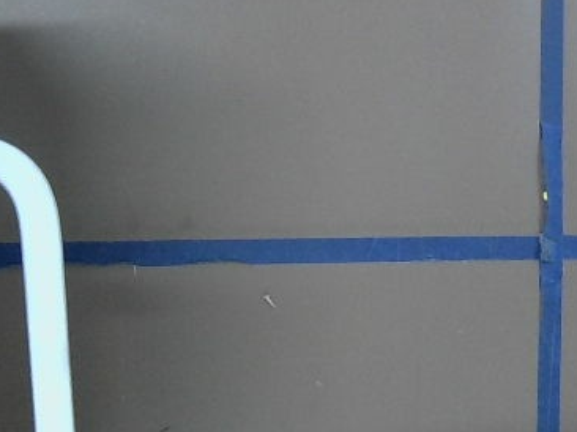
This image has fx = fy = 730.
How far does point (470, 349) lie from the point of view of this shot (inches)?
Maybe 11.8 inches.
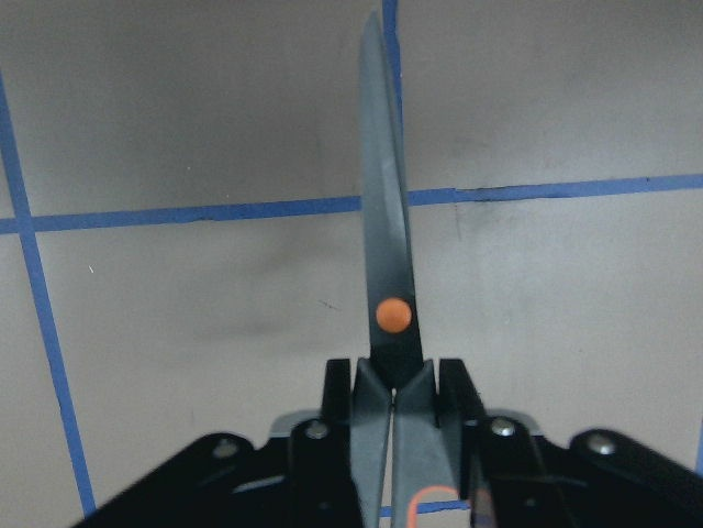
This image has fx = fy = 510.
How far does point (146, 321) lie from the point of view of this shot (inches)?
Maybe 13.6 inches.
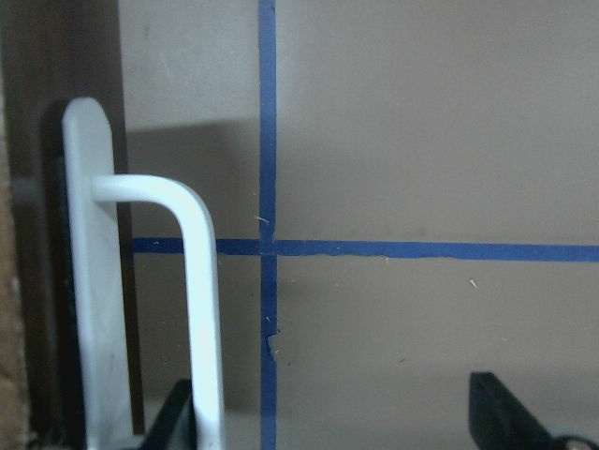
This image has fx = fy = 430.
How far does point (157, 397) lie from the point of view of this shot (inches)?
Maybe 10.9 inches.
